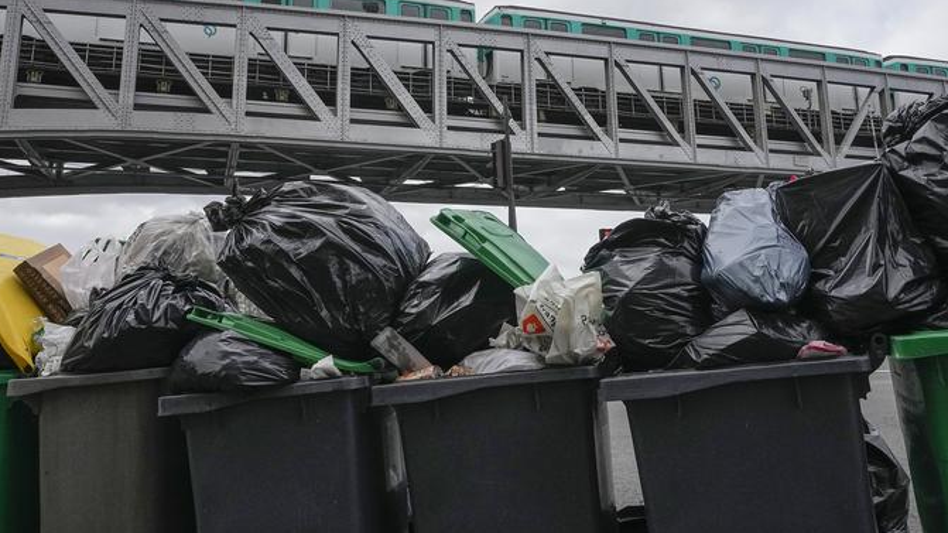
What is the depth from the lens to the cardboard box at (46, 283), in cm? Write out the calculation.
Edges: (56, 244), (56, 323)
Physical size across the view ≈ 34.3 cm
Apparent size = 323 - 244 = 79 px
Focal length ≈ 690 px
Depth = focal length · physical size / apparent size = 690 · 34.3 / 79 = 299.6 cm
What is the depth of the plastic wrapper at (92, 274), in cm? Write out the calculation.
Edges: (64, 294), (125, 240)
Physical size across the view ≈ 36.3 cm
Apparent size = √((125 - 64)² + (294 - 240)²) = 81 px
Depth = focal length · physical size / apparent size = 690 · 36.3 / 81 = 309.2 cm
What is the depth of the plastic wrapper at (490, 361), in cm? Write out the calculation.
Edges: (448, 371), (542, 361)
Physical size across the view ≈ 29.8 cm
Apparent size = √((542 - 448)² + (371 - 361)²) = 95 px
Depth = focal length · physical size / apparent size = 690 · 29.8 / 95 = 216.4 cm
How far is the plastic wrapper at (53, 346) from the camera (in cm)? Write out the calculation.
Edges: (60, 324), (39, 376)
Physical size across the view ≈ 21.2 cm
Apparent size = √((60 - 39)² + (376 - 324)²) = 56 px
Depth = focal length · physical size / apparent size = 690 · 21.2 / 56 = 261.2 cm
